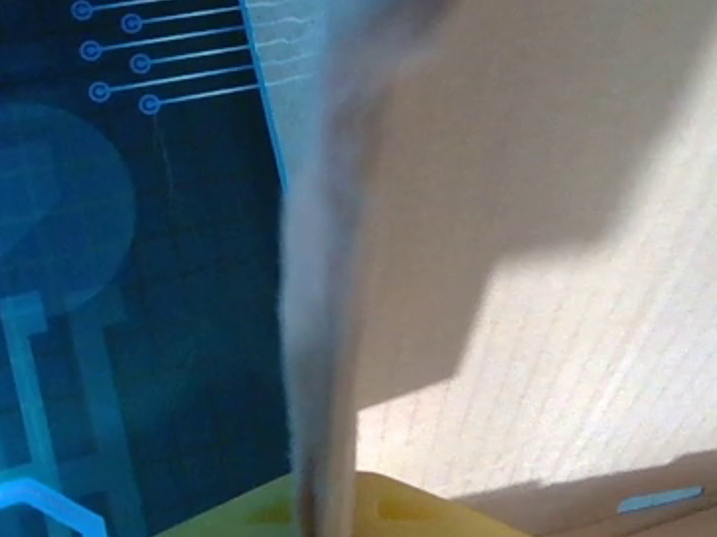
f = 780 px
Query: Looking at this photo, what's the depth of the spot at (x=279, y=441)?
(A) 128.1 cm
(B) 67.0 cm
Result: (B)
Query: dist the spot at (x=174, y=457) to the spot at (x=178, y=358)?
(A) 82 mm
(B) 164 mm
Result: (A)
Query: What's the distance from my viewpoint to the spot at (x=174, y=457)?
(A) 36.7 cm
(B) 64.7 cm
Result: (B)
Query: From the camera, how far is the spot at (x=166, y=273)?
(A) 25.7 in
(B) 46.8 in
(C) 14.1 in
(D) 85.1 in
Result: (A)
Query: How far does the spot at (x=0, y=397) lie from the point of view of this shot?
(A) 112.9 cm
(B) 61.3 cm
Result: (B)
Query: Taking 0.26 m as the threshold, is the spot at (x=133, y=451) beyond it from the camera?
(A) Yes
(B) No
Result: (A)
